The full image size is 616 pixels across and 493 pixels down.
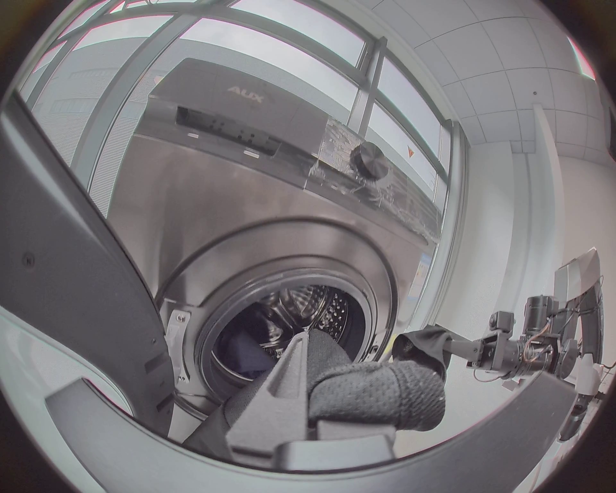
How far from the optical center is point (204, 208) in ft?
0.502

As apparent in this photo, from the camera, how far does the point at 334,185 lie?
0.672ft

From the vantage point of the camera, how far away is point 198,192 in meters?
0.147

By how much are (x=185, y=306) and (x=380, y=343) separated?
1.291ft

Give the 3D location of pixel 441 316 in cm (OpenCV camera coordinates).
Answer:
(179.7, 95.5, 177.1)

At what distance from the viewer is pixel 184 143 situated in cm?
13.0

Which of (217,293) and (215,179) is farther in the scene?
(217,293)

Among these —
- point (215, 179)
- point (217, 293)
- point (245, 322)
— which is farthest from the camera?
point (245, 322)

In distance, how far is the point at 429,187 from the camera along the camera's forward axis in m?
1.662

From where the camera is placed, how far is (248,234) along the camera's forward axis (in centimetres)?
18.5

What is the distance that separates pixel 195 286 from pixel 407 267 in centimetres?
36.5

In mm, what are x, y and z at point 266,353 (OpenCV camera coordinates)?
(-116, 299, 407)

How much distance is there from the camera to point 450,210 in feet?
5.244

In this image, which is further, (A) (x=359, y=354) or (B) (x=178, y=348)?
(A) (x=359, y=354)

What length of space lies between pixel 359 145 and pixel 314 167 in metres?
0.088

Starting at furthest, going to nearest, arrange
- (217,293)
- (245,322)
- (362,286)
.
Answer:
(245,322) → (362,286) → (217,293)

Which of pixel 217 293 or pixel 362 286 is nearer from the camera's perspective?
pixel 217 293

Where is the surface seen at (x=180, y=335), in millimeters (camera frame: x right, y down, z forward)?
(-163, 115, 165)

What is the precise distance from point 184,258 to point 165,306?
0.072 m

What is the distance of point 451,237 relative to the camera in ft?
5.113

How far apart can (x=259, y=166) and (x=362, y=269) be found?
21.7cm

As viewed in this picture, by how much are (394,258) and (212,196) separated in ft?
0.975

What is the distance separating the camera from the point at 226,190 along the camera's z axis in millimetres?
159
